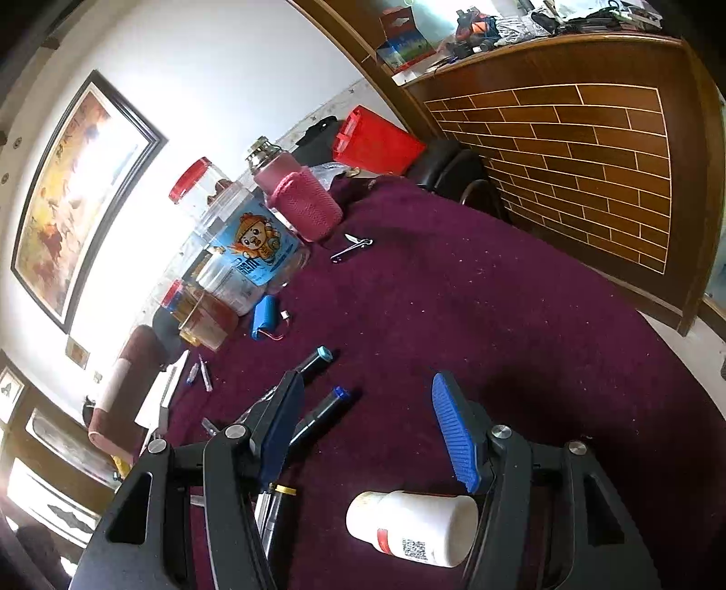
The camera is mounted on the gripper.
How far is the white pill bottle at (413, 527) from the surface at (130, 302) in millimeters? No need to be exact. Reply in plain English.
Roughly 2247 mm.

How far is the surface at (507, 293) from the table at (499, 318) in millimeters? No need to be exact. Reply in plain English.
Roughly 17 mm.

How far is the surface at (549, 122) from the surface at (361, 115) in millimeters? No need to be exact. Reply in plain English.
Roughly 691 mm.

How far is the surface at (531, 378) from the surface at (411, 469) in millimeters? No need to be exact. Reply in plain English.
Roughly 80 mm.

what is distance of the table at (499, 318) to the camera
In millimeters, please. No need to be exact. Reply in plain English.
I'd estimate 151 mm.

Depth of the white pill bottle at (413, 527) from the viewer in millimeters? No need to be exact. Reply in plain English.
83 mm.

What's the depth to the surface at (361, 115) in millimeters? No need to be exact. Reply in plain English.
I'd estimate 891 mm.

